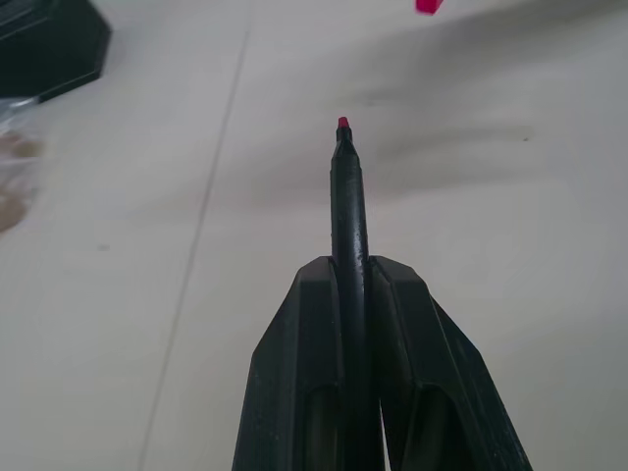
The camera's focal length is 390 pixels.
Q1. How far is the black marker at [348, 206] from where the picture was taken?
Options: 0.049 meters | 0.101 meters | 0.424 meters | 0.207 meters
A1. 0.101 meters

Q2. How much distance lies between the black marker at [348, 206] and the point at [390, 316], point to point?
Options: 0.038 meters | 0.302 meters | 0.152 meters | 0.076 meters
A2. 0.038 meters

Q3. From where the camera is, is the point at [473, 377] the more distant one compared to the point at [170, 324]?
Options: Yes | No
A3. No

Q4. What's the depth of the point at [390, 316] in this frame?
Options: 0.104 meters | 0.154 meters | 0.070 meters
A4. 0.070 meters

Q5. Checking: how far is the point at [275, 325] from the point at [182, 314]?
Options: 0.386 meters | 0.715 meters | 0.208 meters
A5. 0.208 meters

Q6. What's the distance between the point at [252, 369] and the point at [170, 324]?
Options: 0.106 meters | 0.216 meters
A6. 0.216 meters

